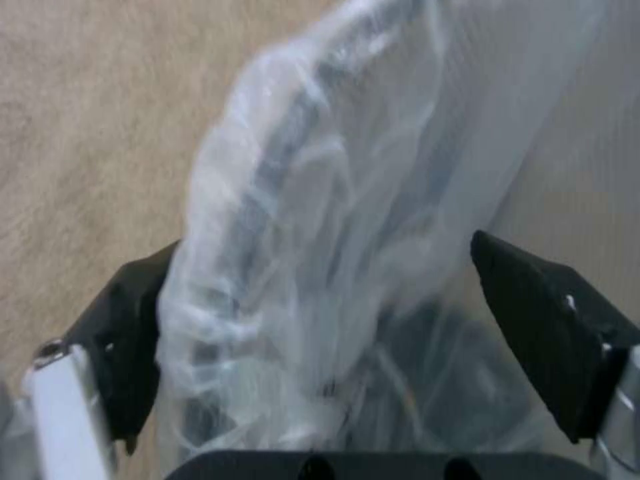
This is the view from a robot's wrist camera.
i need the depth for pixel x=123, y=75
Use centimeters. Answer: About 39.5 cm
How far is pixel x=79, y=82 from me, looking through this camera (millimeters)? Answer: About 390 mm
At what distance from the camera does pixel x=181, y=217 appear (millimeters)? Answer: About 355 mm
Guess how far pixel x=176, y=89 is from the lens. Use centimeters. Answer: About 39.2 cm
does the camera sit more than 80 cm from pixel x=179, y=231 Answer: Nope
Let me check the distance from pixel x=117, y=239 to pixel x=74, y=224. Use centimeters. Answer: About 5.0 cm
